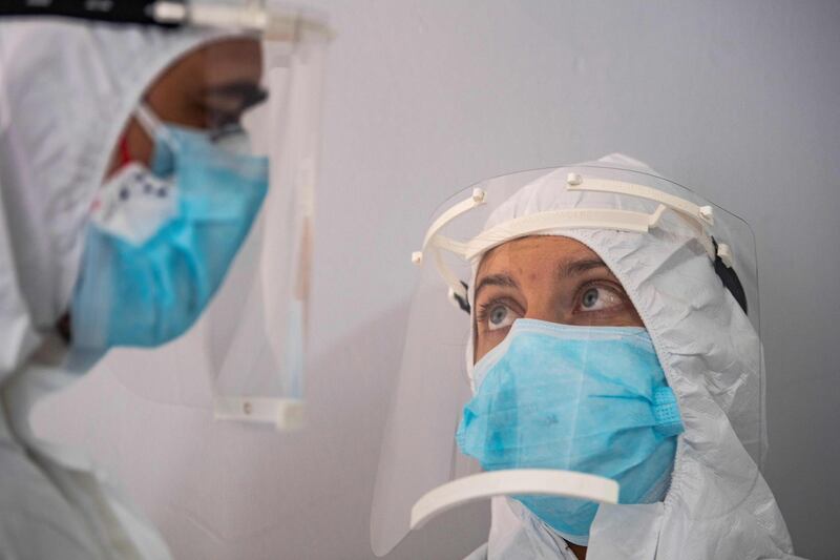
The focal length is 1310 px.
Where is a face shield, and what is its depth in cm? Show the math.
Pixel: (572, 352)
Endpoints: (374, 494), (749, 229)
Size in the image = √((749 − 374)² + (494 − 229)²) = 459 px
Actual size ≈ 31.5 cm
Depth = focal length × actual size ÷ size in the image = 1310 × 31.5 ÷ 459 = 89.9 cm
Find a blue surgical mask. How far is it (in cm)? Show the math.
Pixel: (164, 240)
Endpoints: (90, 349), (227, 139)
Size in the image = √((227 − 90)² + (349 − 139)²) = 251 px
Actual size ≈ 13.8 cm
Depth = focal length × actual size ÷ size in the image = 1310 × 13.8 ÷ 251 = 72.0 cm
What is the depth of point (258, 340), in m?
0.777
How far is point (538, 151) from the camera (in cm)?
112.6
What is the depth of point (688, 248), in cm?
91.3
